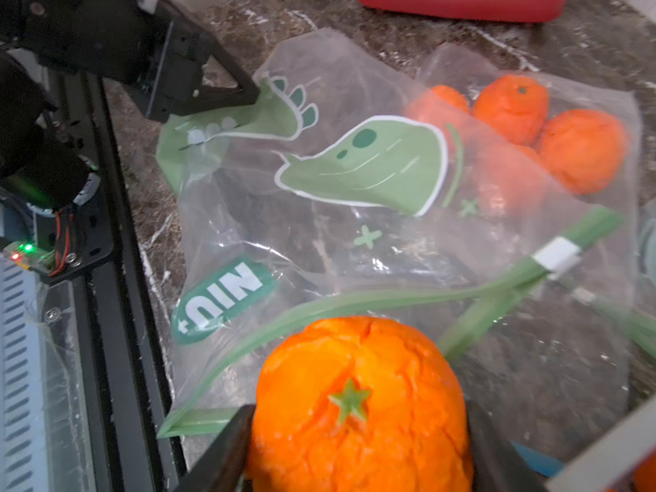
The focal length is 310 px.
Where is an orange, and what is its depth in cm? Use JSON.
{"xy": [359, 449], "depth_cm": 7.2}
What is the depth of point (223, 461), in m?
0.070
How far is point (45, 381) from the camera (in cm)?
26.0
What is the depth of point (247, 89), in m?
0.274
